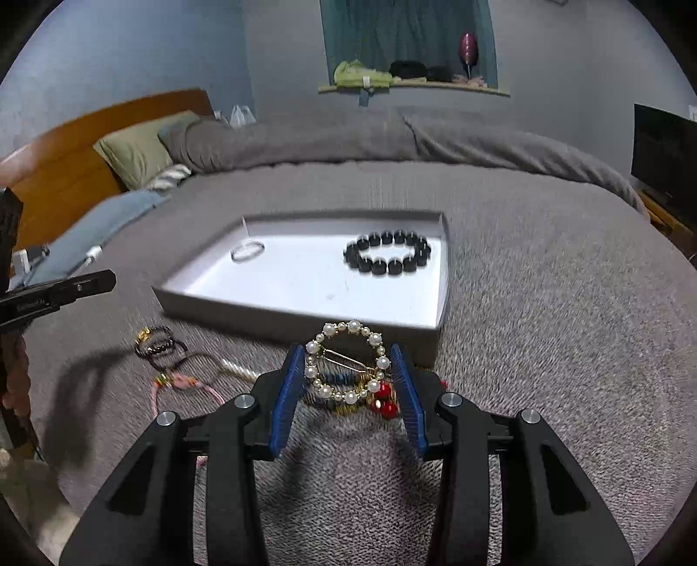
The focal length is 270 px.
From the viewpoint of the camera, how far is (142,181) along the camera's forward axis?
0.86 m

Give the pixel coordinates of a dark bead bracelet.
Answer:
[159,345]

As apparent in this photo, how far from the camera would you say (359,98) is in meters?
1.85

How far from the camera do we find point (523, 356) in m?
0.16

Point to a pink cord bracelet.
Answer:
(183, 385)

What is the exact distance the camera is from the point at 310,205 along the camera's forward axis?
1.516ft

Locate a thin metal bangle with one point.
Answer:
(247, 251)

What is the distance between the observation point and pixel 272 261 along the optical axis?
1.043 ft

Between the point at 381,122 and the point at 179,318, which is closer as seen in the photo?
the point at 179,318

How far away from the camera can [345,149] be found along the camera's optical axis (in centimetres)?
72.3

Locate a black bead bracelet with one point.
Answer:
(387,254)

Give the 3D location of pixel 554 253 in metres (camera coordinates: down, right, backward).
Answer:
(-0.039, 0.256, -0.252)

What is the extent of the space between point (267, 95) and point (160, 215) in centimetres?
208.3

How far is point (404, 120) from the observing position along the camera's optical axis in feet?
2.34

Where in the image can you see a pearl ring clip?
(346, 363)

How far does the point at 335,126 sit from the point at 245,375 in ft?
2.84

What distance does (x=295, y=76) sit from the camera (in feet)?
5.95

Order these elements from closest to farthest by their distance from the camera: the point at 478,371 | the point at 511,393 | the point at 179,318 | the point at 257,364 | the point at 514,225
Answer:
the point at 511,393 < the point at 478,371 < the point at 257,364 < the point at 179,318 < the point at 514,225

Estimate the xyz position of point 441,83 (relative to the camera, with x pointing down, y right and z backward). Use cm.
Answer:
(-165.4, 78.8, -162.7)

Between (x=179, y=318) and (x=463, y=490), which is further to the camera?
(x=179, y=318)

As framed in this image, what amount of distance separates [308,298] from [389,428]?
146 millimetres

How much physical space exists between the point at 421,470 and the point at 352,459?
0.04 m
